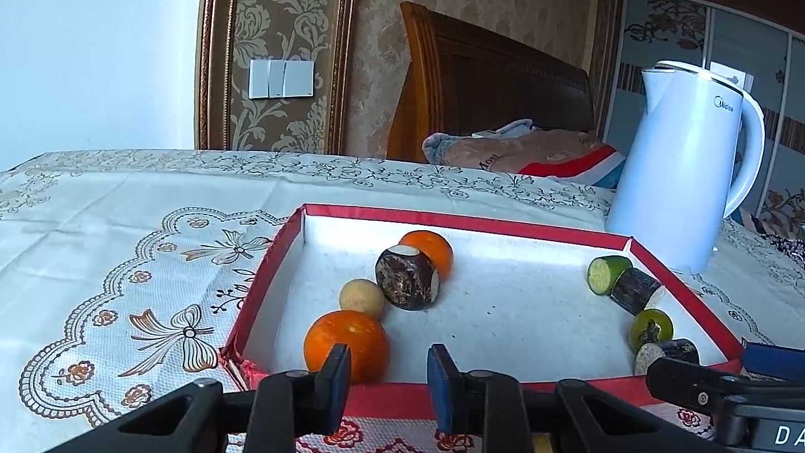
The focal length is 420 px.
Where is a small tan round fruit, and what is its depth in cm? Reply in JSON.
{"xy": [360, 294], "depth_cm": 24.8}
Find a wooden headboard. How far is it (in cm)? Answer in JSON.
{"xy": [472, 79], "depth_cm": 133.8}
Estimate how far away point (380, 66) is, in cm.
116.2
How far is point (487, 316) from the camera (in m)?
0.280
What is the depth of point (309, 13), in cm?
87.0
